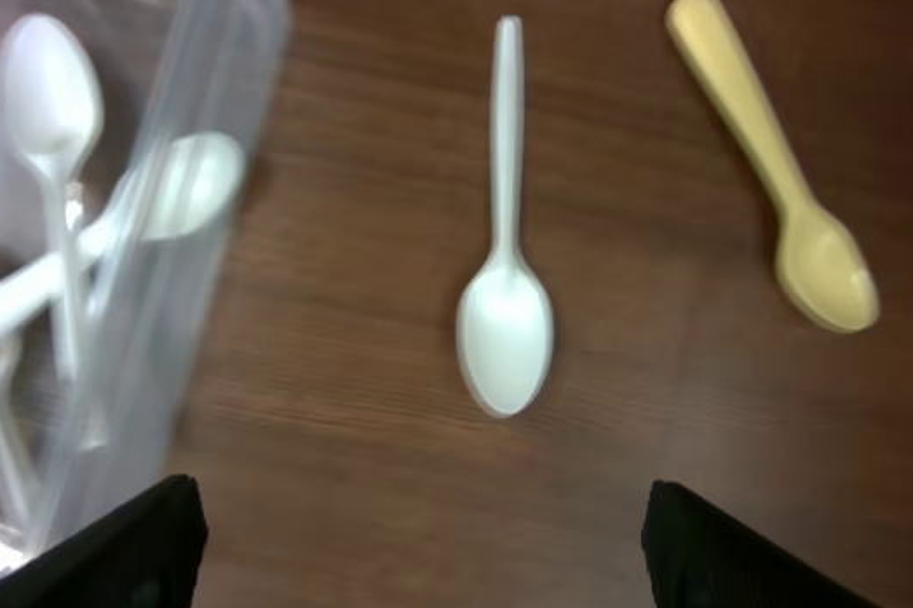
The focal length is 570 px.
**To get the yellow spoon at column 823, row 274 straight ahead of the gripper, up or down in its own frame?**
down

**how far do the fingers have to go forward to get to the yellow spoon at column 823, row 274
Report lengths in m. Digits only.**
0.154

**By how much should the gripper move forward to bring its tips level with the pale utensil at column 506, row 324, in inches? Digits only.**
5.5

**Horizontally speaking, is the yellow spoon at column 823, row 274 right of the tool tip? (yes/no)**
Yes

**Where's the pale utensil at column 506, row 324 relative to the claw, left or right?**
right

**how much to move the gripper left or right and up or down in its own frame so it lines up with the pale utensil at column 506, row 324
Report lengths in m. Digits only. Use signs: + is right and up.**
[0.035, -0.038]

